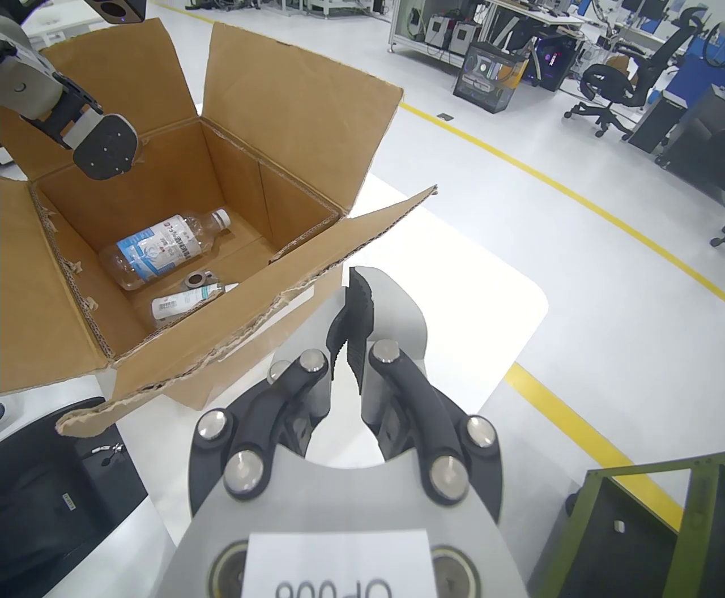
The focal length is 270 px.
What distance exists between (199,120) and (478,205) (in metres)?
1.633

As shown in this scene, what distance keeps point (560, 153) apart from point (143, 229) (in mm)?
2916

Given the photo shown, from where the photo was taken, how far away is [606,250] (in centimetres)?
152.2

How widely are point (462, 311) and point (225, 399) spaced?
0.342m

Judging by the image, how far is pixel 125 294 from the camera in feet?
1.184

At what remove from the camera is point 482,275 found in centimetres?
45.0

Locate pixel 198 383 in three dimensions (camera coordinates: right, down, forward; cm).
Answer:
(-14.9, 9.0, 26.7)

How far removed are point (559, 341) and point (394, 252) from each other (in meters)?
1.119

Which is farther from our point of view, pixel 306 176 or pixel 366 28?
pixel 366 28

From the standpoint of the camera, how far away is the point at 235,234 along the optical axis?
443mm

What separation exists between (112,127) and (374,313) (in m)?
0.295

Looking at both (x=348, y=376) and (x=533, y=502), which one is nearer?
(x=348, y=376)

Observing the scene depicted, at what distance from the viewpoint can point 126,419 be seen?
29.7 centimetres

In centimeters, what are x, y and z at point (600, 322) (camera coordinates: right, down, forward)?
(120.5, 14.4, 122.7)

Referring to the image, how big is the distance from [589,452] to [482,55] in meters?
2.970

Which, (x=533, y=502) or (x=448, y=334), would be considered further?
(x=533, y=502)

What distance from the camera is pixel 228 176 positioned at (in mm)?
398

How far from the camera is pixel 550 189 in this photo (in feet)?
5.945

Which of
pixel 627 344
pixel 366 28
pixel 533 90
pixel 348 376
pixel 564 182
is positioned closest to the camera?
pixel 348 376

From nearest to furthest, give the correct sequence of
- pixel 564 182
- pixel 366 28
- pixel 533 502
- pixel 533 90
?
pixel 533 502 < pixel 564 182 < pixel 533 90 < pixel 366 28

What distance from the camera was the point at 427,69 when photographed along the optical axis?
286.2 cm

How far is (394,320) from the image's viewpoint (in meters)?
0.093

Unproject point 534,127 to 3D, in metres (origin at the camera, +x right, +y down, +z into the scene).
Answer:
(1.704, -1.516, 2.352)
